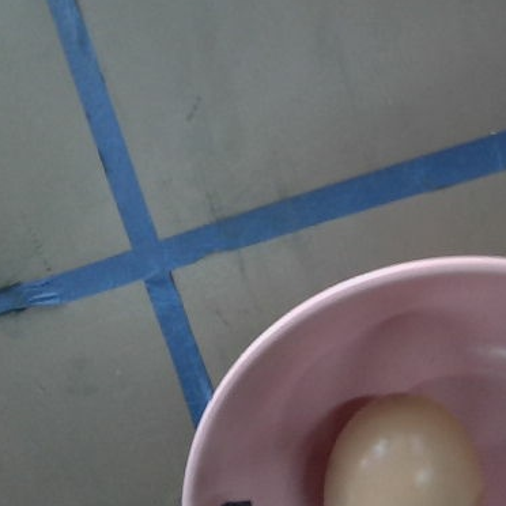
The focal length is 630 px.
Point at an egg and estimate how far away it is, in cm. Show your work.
Position in the image: (404, 483)
Edges: (324, 502), (482, 502)
Apparent size = 482 - 324 = 158 px
Actual size ≈ 4.1 cm
Depth = focal length · actual size / apparent size = 630 · 4.1 / 158 = 16.3 cm
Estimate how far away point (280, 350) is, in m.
0.144
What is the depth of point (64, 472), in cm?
22.6
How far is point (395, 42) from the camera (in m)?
0.173
